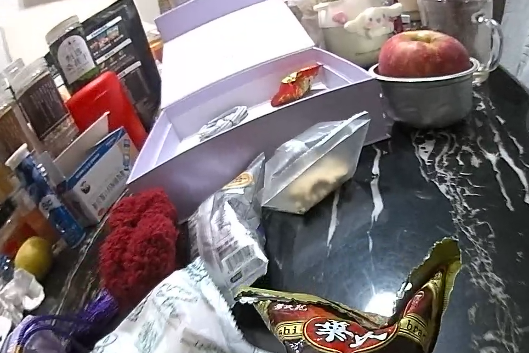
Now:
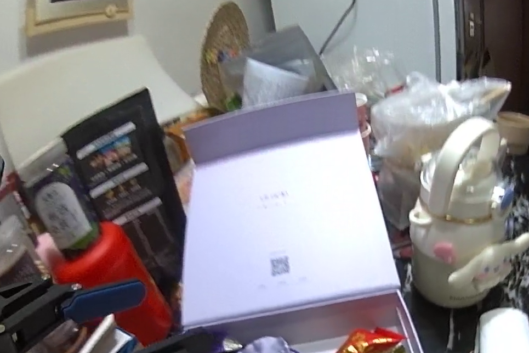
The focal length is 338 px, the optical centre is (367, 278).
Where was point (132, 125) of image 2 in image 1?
[119, 17]
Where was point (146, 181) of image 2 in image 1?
[130, 51]
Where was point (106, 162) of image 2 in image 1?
[100, 44]
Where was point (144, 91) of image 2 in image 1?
out of view
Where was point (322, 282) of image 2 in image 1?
[260, 56]
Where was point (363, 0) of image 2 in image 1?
out of view
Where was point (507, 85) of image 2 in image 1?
out of view
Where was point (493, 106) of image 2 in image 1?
out of view
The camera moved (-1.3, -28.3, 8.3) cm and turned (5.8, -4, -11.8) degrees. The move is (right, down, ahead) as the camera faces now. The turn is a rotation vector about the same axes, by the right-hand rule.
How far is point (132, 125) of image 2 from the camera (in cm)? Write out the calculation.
In image 1: (119, 17)
Lens distortion: too large to triangulate
Depth by eye: about 29.4 cm
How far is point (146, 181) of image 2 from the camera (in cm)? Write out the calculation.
In image 1: (130, 51)
Lens distortion: too large to triangulate
Depth by eye: about 33.0 cm
